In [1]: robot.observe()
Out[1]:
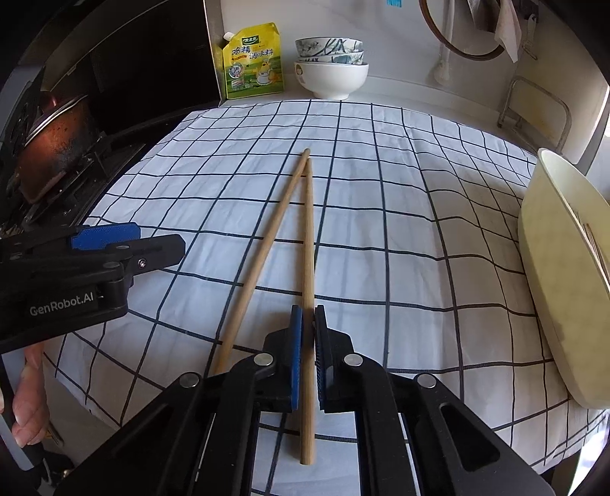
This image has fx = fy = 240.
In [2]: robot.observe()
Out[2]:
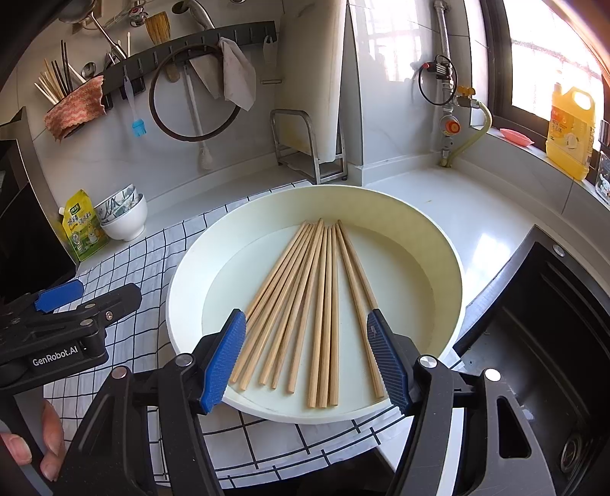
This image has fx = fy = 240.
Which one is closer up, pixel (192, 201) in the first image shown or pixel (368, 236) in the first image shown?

pixel (368, 236) in the first image shown

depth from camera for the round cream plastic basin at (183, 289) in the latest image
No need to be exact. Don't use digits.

twenty-three centimetres

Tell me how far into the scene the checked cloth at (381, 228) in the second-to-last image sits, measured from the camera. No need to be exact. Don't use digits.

seventeen centimetres

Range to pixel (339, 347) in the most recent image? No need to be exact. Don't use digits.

twenty centimetres

